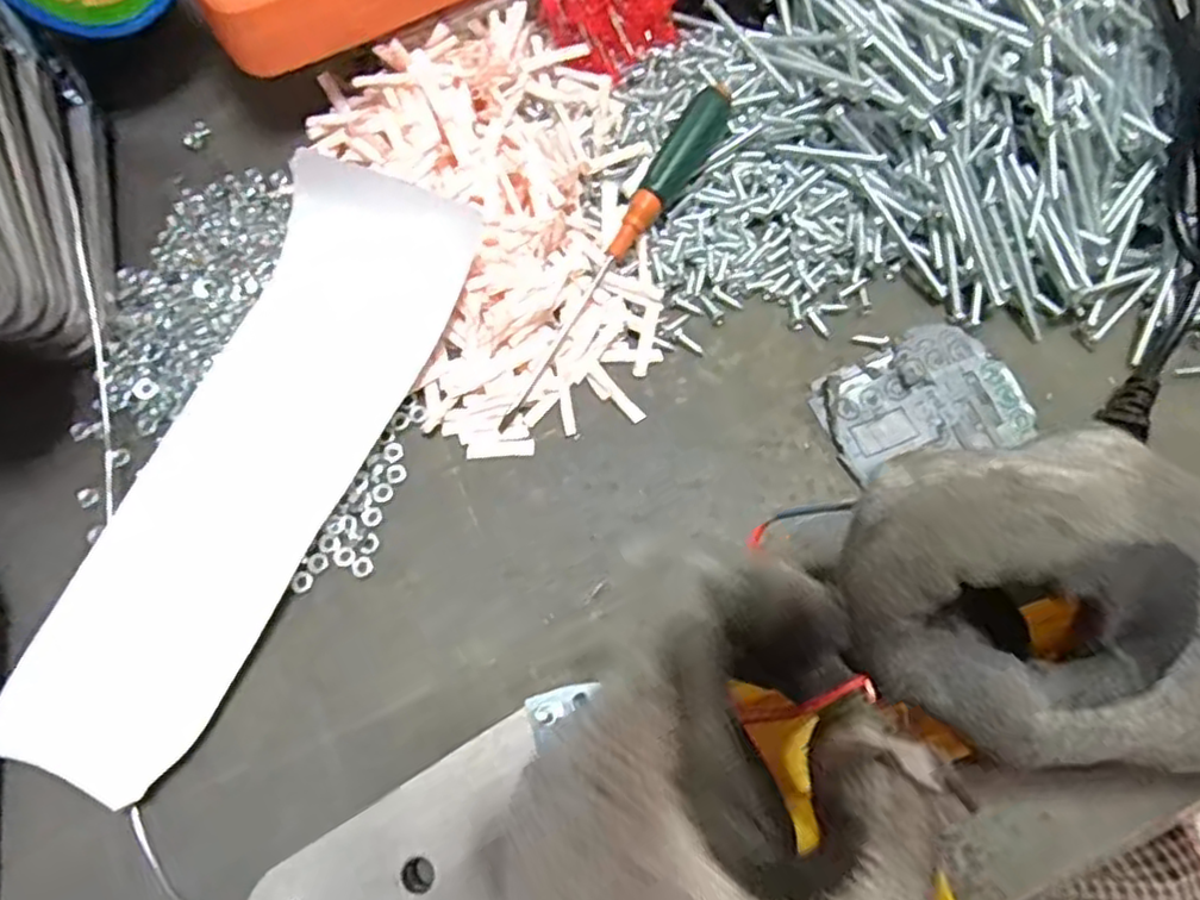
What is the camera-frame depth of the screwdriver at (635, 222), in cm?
28.7
